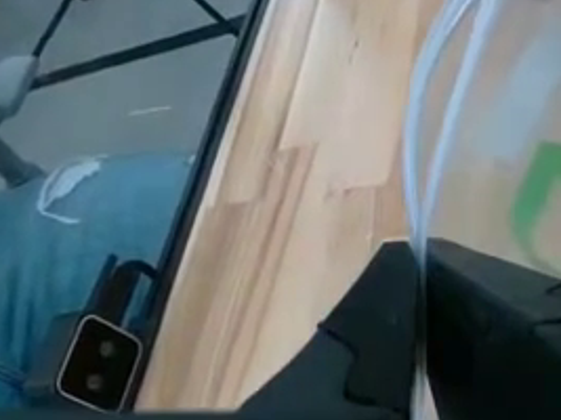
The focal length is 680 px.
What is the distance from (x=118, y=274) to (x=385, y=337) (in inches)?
14.03

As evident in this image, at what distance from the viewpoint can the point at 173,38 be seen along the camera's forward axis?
205.9 centimetres

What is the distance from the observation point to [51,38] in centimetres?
254.5

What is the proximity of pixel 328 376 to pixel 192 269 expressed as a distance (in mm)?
366

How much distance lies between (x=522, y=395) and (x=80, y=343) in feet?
1.104

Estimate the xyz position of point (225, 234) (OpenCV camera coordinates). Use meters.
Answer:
(-0.032, 0.014, 0.425)

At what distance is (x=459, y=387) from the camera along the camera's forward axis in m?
0.081

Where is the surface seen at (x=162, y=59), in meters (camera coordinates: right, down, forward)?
(-0.341, -0.443, 2.004)

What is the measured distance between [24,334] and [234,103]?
0.276m

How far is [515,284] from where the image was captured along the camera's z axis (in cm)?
7.9

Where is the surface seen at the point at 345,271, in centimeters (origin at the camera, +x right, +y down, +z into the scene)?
(3.5, 3.2, 35.8)

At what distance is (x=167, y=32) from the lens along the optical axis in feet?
6.861

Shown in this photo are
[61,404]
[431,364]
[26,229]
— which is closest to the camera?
[431,364]

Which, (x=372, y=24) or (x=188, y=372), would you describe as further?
(x=372, y=24)

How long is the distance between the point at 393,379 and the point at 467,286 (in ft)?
0.074

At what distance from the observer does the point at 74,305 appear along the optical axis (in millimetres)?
594

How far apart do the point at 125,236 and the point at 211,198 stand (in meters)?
0.171

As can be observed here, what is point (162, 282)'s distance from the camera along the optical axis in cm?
43.1

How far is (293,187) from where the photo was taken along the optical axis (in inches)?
16.26

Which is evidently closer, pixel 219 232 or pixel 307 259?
pixel 307 259

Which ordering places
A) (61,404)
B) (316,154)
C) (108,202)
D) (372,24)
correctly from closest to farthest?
(61,404), (316,154), (372,24), (108,202)

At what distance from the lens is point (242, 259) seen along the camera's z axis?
1.326 feet
